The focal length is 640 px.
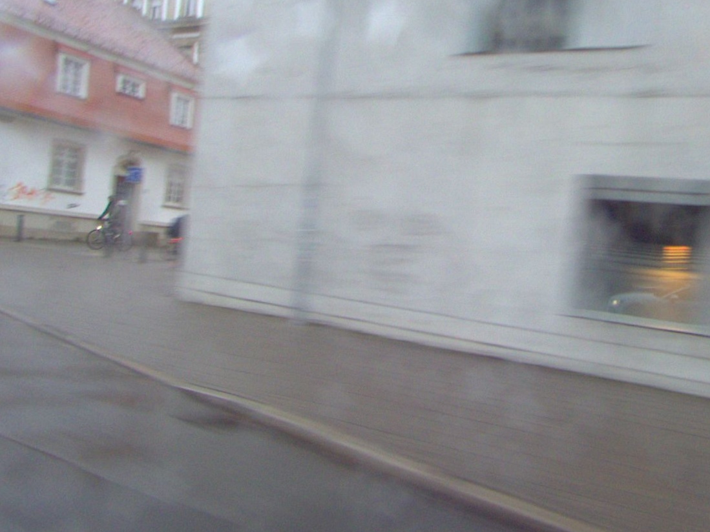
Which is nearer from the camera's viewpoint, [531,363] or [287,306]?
[531,363]

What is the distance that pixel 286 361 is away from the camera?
8137mm

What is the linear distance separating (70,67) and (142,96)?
133 inches

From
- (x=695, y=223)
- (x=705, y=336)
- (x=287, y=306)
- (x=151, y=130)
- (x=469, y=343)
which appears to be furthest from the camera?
(x=151, y=130)

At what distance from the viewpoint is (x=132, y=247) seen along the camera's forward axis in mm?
25100

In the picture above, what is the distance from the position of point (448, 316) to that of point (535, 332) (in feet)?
4.54

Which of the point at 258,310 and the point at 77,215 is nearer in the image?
the point at 258,310

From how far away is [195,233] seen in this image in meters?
12.7

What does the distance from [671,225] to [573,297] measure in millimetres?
5565

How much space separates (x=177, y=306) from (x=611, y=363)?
7.72 meters

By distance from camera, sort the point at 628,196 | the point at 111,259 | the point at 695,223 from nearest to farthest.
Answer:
1. the point at 628,196
2. the point at 695,223
3. the point at 111,259

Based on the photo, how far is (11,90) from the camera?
24388 mm

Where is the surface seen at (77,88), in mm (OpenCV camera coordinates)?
(-10953, -6799, 26695)

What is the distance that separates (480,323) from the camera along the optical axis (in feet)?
31.0

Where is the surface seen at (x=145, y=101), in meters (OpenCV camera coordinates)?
(-9.19, -7.00, 29.40)

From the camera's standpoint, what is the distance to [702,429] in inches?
246

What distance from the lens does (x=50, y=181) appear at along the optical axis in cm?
2584

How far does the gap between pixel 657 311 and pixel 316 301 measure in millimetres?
5502

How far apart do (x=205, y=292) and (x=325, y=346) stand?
3.92 meters

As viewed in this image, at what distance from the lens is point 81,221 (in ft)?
88.5

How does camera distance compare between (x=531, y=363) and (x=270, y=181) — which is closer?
(x=531, y=363)

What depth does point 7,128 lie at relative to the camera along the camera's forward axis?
24300 mm

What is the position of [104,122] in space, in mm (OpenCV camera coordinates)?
(-10187, -5647, 27328)
